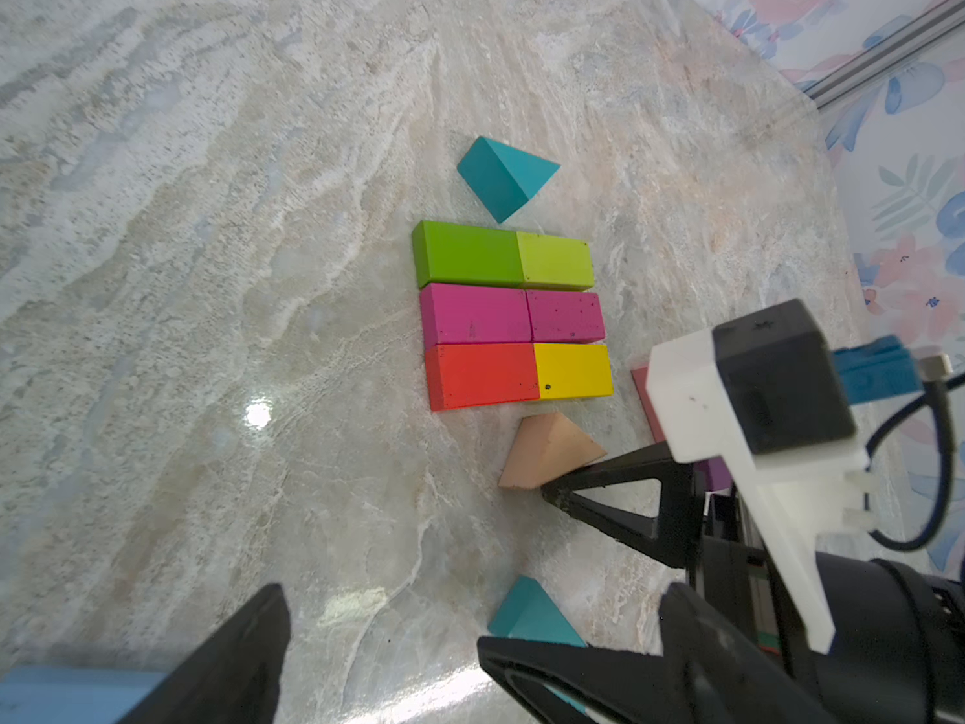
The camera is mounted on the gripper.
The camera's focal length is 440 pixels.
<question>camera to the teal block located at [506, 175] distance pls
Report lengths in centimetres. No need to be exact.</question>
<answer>24 cm.</answer>
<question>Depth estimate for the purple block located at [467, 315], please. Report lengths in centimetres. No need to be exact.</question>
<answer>22 cm.</answer>
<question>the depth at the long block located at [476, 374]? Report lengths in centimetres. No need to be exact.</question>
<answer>22 cm.</answer>
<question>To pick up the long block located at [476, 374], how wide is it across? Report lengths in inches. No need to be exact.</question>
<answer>1 in.</answer>
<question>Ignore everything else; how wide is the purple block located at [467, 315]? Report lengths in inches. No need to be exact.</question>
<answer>1 in.</answer>
